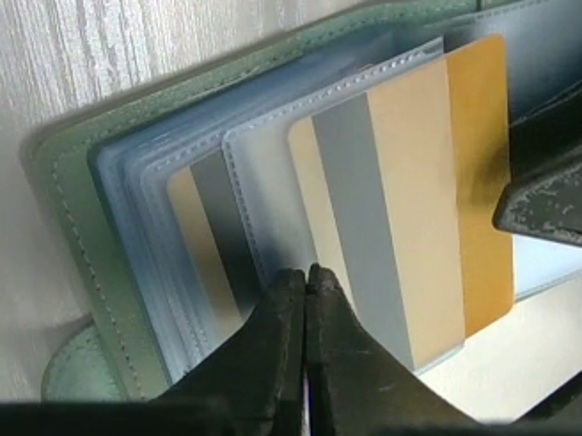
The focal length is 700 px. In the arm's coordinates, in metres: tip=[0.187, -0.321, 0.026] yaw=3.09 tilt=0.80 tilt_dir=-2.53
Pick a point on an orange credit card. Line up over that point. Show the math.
Orange credit card: pixel (479, 169)
Going straight down, the gripper lands at: (264, 257)
Offset right in the picture: about 0.048 m
Offset up in the picture: about 0.017 m
Picture right, in the arm's axes = (cos(yaw), sin(yaw)) = (cos(3.09), sin(3.09)) = (-0.999, 0.052)
Picture up, in the arm's axes = (-sin(yaw), cos(yaw)) = (-0.052, -0.999)
Move = offset right * picture right + offset up * picture up = 0.048 * (-0.999, 0.052) + 0.017 * (-0.052, -0.999) = (-0.049, -0.014) m
Target = tip + move = (0.187, -0.321) + (-0.049, -0.014) = (0.138, -0.335) m
Distance to move = sqrt((-0.049)^2 + (-0.014)^2) = 0.051 m
Lined up before moving (within 0.02 m)? 0.051 >= 0.02, so no
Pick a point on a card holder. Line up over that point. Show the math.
Card holder: pixel (80, 215)
Going straight down, the gripper lands at: (264, 257)
Offset right in the picture: about -0.041 m
Offset up in the picture: about 0.025 m
Picture right, in the arm's axes = (cos(yaw), sin(yaw)) = (cos(3.09), sin(3.09)) = (-0.999, 0.052)
Picture up, in the arm's axes = (-sin(yaw), cos(yaw)) = (-0.052, -0.999)
Move = offset right * picture right + offset up * picture up = -0.041 * (-0.999, 0.052) + 0.025 * (-0.052, -0.999) = (0.040, -0.027) m
Target = tip + move = (0.187, -0.321) + (0.040, -0.027) = (0.227, -0.348) m
Distance to move = sqrt(0.040^2 + (-0.027)^2) = 0.048 m
Lined up before moving (within 0.02 m)? 0.048 >= 0.02, so no
